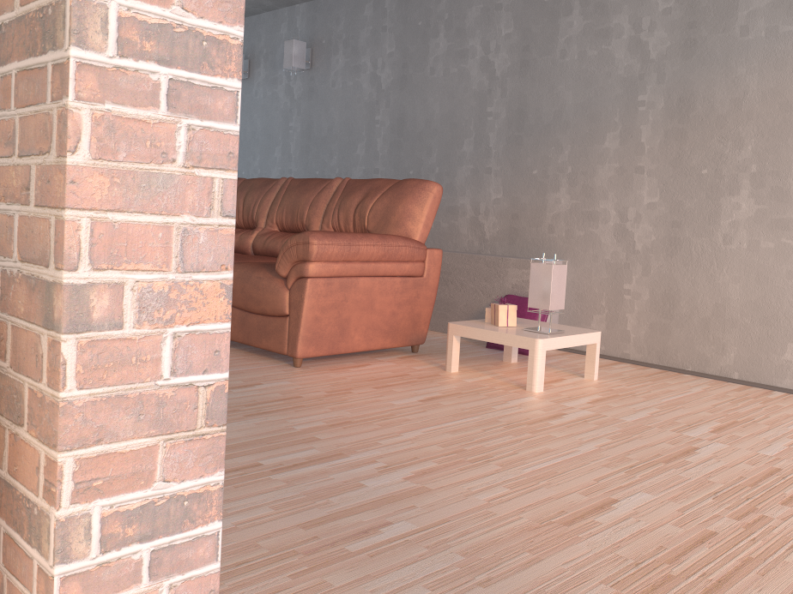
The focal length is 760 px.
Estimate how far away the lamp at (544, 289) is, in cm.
359.5
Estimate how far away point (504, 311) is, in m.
3.683
